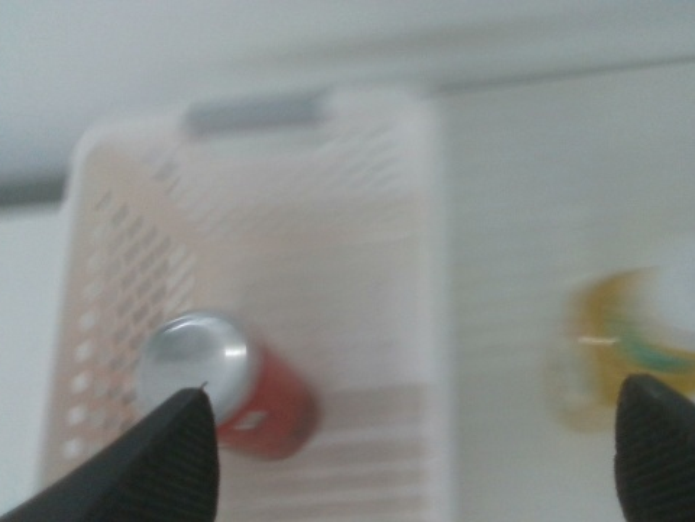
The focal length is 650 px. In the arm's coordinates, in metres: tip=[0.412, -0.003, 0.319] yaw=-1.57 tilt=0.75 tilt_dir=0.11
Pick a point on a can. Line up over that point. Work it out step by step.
Can: at (229, 389)
Spot straight below the gripper: (465, 483)
Error right in the image ≈ -0.104 m
Error up in the image ≈ 0.041 m
Image right, in the arm's axes = (cos(yaw), sin(yaw)) = (cos(-1.57), sin(-1.57)) = (0.001, -1.000)
Image up, in the arm's axes = (-sin(yaw), cos(yaw)) = (1.000, 0.001)
Move = error right · image right + error up · image up = -0.104 · (0.001, -1.000) + 0.041 · (1.000, 0.001) = (0.041, 0.104) m
New position = tip + move = (0.412, -0.003) + (0.041, 0.104) = (0.453, 0.101) m
Length of the move = √(0.041² + 0.104²) = 0.112 m
Lined up before the move (within 0.02 m)? 0.112 ≥ 0.02, so no
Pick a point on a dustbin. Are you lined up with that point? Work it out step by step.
Dustbin: at (396, 218)
Spot straight below the gripper: (465, 483)
Error right in the image ≈ -0.036 m
Error up in the image ≈ 0.181 m
Image right, in the arm's axes = (cos(yaw), sin(yaw)) = (cos(-1.57), sin(-1.57)) = (0.001, -1.000)
Image up, in the arm's axes = (-sin(yaw), cos(yaw)) = (1.000, 0.001)
Move = error right · image right + error up · image up = -0.036 · (0.001, -1.000) + 0.181 · (1.000, 0.001) = (0.181, 0.036) m
New position = tip + move = (0.412, -0.003) + (0.181, 0.036) = (0.593, 0.033) m
Length of the move = √(0.181² + 0.036²) = 0.185 m
Lined up (within 0.02 m)? 0.185 ≥ 0.02, so no
